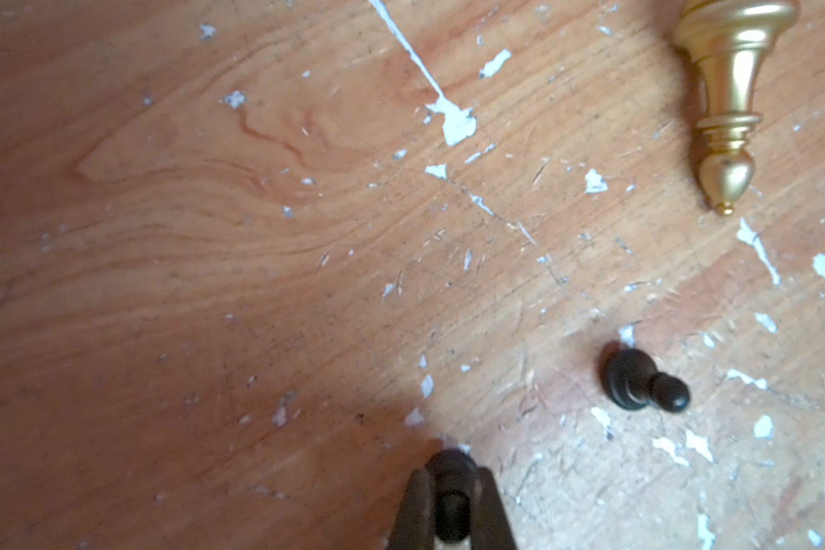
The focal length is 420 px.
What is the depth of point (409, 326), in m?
0.111
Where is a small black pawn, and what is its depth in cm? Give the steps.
Location: (639, 387)
Edges: (607, 360), (675, 412)
Apparent span = √((675 - 607)² + (412 - 360)²) = 86 px
Actual span ≈ 2.1 cm
Distance from the camera = focal length × actual span / apparent span = 420 × 2.1 / 86 = 10.3 cm
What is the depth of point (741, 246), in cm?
12.9
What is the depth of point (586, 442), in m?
0.117
